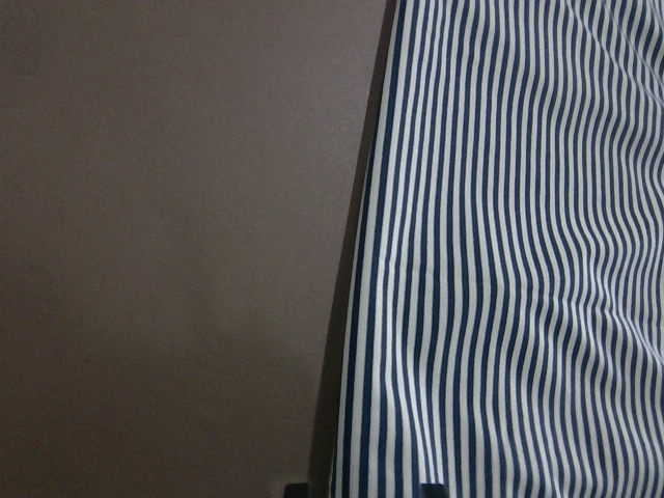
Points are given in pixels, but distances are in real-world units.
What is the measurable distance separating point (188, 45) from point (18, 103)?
0.065 metres

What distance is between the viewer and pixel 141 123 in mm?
177

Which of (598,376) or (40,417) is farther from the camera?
(598,376)

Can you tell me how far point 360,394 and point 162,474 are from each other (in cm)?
7.5

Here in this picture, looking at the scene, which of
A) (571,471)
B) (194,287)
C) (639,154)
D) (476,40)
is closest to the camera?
(194,287)

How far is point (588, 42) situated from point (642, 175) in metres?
0.087

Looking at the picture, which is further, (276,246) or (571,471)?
(571,471)

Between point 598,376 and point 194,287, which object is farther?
point 598,376

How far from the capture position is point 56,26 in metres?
0.171

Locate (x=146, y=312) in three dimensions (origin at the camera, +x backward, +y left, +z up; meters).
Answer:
(-0.167, 0.064, -0.021)

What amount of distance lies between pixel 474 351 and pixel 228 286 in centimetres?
11.3

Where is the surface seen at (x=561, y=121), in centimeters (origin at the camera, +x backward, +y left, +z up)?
(-26.7, -12.7, 7.2)

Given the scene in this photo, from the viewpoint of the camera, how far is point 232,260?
183mm

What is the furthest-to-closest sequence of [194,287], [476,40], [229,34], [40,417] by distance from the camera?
[476,40] → [229,34] → [194,287] → [40,417]

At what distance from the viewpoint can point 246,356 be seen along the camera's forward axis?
179mm

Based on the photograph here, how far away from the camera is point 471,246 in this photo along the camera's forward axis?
0.225 meters

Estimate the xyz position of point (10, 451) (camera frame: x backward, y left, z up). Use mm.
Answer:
(-145, 97, -61)

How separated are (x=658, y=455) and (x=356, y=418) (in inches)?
6.84

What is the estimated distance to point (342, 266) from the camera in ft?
0.655

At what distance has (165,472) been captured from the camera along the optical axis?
0.161 metres

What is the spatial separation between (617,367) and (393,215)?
0.146 metres

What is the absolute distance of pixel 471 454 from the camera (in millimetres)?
202

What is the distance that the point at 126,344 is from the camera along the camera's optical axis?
16.2cm
